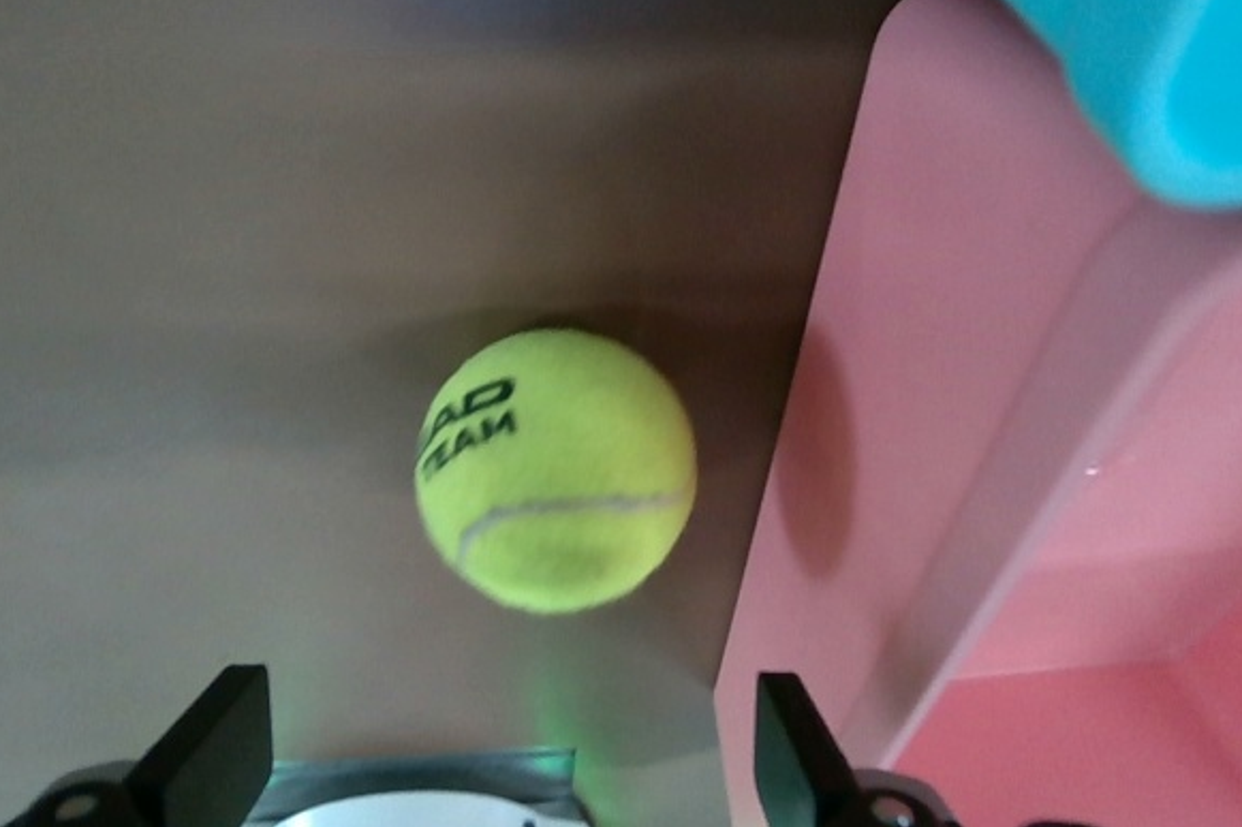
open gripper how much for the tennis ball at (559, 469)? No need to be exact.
Around 63mm

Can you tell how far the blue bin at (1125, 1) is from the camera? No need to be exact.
Around 66mm

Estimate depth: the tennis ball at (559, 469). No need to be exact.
Around 167mm

